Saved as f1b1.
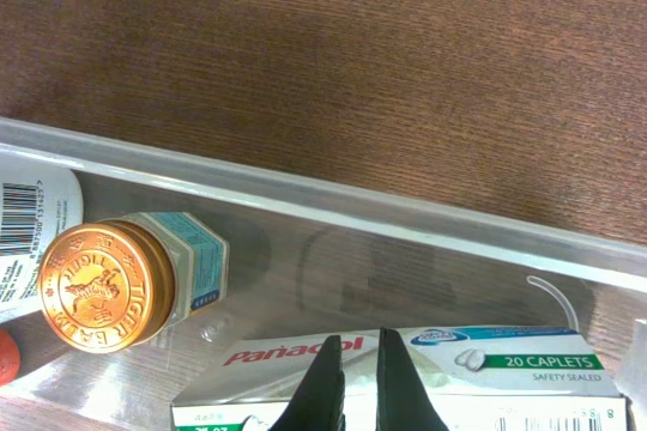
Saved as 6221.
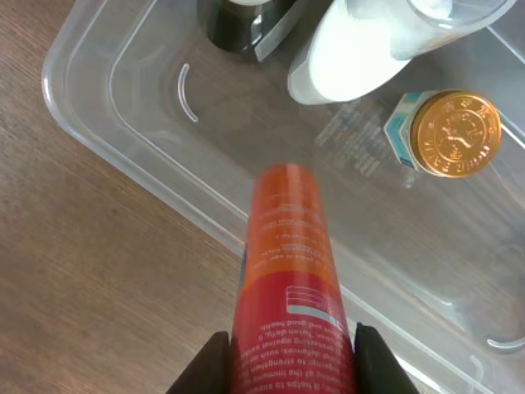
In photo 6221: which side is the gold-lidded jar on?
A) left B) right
B
